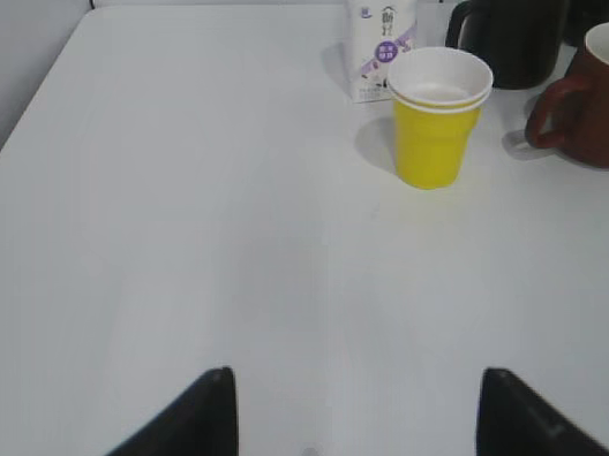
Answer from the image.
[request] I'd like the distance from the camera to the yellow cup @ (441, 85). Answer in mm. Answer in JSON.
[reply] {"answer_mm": 423}
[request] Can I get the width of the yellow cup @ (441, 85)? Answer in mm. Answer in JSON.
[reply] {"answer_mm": 58}
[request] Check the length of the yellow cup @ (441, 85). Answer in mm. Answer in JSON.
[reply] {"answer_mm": 99}
